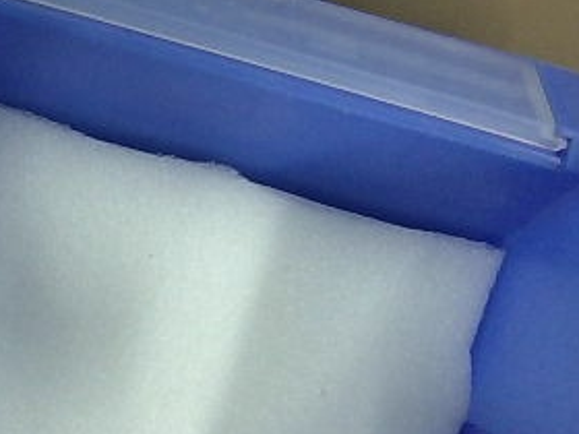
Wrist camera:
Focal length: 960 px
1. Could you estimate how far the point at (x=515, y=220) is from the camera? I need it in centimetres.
The point at (x=515, y=220) sits about 28.1 cm away.
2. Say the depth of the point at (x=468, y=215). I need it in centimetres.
I'd estimate 28.4 cm.
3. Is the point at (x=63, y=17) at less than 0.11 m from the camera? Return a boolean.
false
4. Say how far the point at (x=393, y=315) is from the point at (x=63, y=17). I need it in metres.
I get 0.127 m.
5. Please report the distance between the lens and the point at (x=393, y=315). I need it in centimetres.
Depth: 28.5 cm.
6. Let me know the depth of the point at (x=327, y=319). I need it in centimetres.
28.2 cm from the camera.
